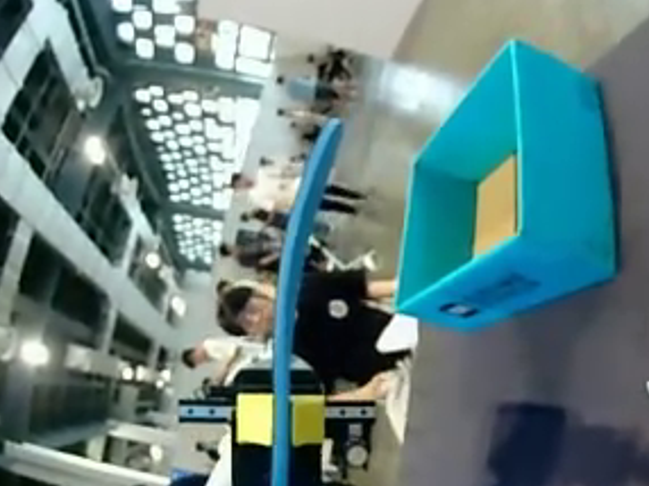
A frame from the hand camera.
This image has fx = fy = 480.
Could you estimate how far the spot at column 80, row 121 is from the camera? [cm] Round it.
647 cm.
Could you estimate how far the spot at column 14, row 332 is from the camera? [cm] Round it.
563 cm.
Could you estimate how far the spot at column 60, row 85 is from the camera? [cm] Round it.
577 cm.
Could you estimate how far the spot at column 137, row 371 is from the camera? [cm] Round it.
712 cm.
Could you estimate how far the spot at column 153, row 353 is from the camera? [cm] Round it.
748 cm.
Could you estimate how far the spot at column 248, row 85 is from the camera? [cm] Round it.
747 cm.
